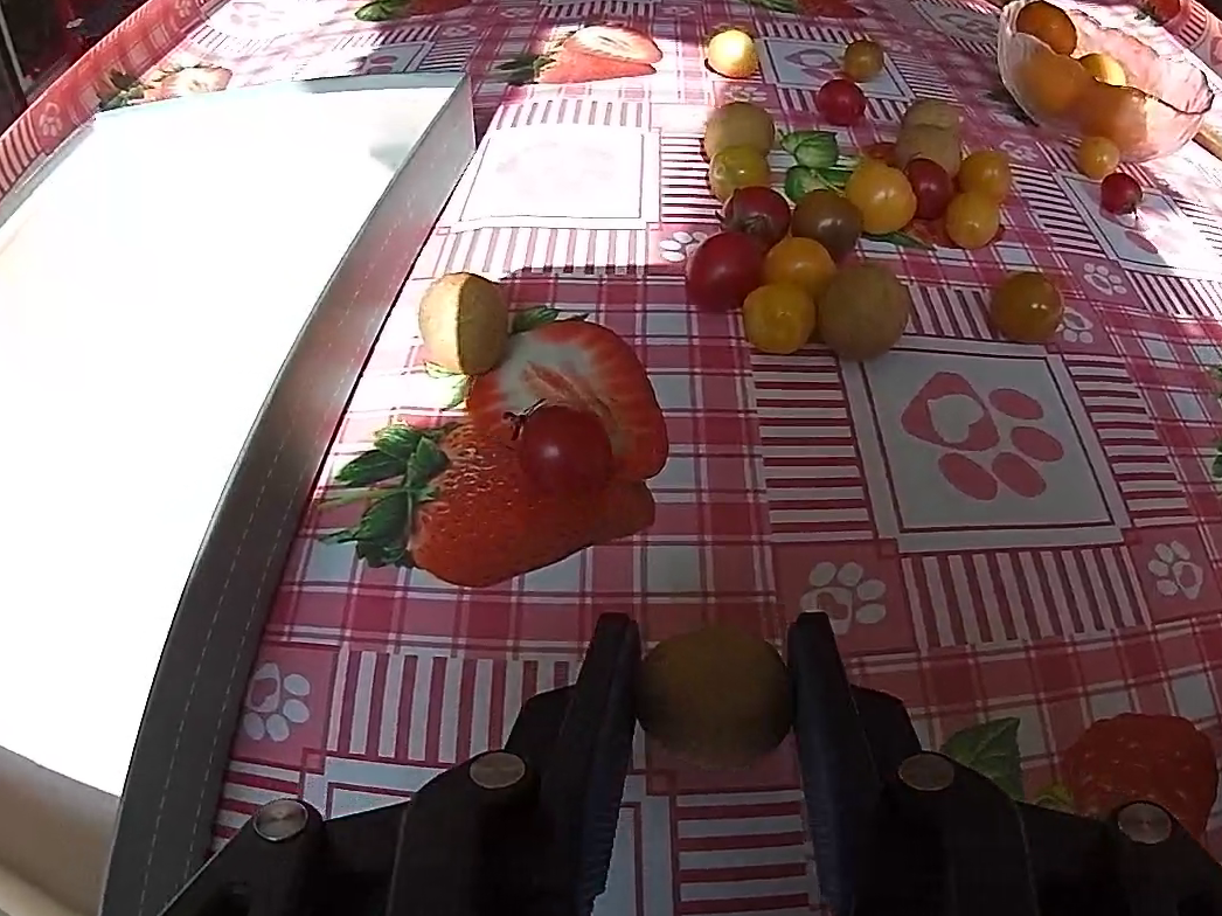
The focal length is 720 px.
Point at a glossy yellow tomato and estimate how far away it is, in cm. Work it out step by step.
Pixel: (780, 312)
Opposite edges: (742, 318), (814, 318)
Size in pixels = 814 − 742 = 72 px
Actual size ≈ 1.9 cm
Depth = focal length × actual size / size in pixels = 720 × 1.9 / 72 = 19.0 cm
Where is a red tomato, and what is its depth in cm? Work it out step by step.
Pixel: (729, 264)
Opposite edges: (687, 263), (760, 277)
Size in pixels = √((760 − 687)² + (277 − 263)²) = 74 px
Actual size ≈ 2.1 cm
Depth = focal length × actual size / size in pixels = 720 × 2.1 / 74 = 20.4 cm
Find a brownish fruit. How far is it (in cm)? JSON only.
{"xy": [709, 692], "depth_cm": 10.4}
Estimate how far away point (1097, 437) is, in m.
0.191
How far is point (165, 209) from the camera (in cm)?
21.8
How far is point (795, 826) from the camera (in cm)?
12.5
